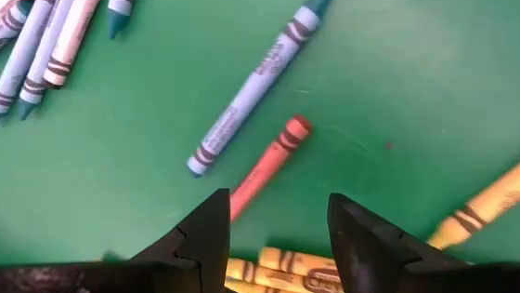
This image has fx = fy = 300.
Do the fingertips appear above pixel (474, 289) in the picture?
yes
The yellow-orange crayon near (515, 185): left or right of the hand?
right
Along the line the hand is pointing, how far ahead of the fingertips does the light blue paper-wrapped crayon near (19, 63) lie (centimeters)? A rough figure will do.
5 cm
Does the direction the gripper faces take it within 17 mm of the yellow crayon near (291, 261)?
no
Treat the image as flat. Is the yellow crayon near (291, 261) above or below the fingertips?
below
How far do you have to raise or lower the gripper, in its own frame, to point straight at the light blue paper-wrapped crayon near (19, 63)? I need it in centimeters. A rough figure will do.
up 5 cm
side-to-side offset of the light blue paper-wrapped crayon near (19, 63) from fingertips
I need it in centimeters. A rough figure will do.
left 12 cm
